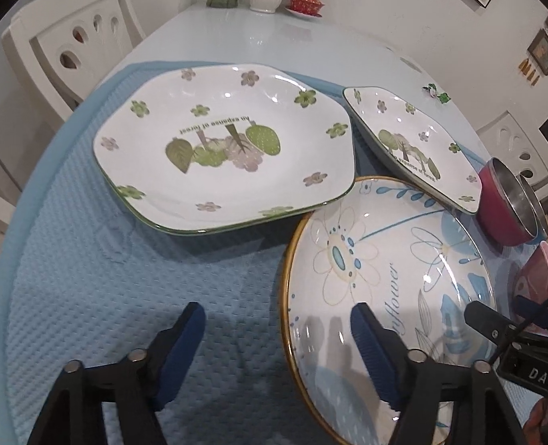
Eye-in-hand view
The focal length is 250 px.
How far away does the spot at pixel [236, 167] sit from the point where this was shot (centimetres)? around 17.3 centimetres
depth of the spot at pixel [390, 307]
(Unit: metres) around 0.148 metres
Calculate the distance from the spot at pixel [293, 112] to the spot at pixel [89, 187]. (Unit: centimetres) around 18.1 centimetres
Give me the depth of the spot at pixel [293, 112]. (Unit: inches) around 8.1 inches
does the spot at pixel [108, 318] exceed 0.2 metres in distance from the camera no
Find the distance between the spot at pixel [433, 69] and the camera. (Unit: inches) around 27.3 inches
